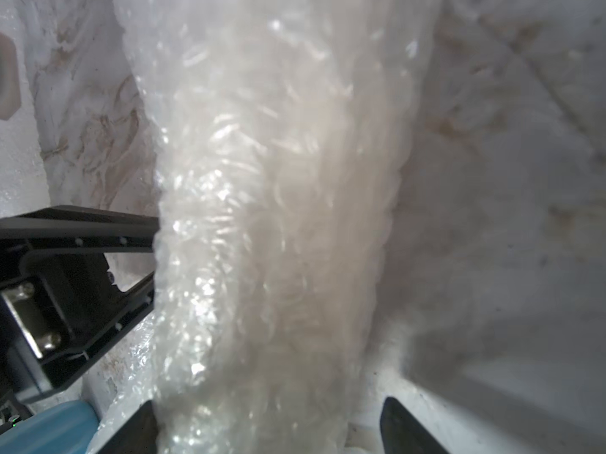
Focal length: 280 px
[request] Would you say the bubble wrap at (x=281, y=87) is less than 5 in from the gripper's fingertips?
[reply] yes
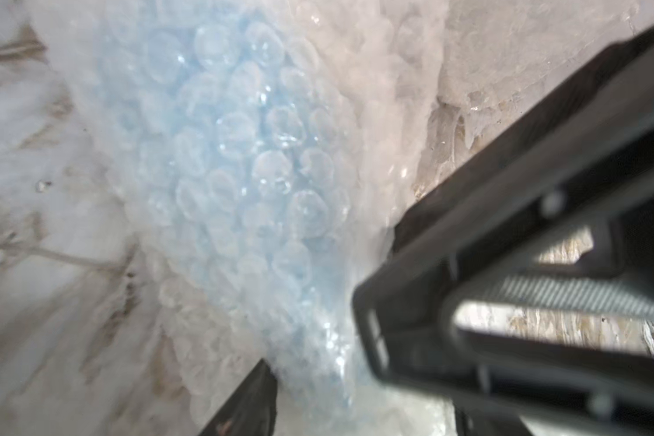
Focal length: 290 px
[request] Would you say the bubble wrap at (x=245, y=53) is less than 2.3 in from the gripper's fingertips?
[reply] no
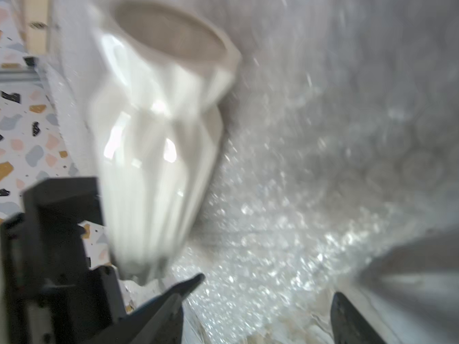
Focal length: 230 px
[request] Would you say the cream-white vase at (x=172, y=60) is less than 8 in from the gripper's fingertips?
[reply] yes
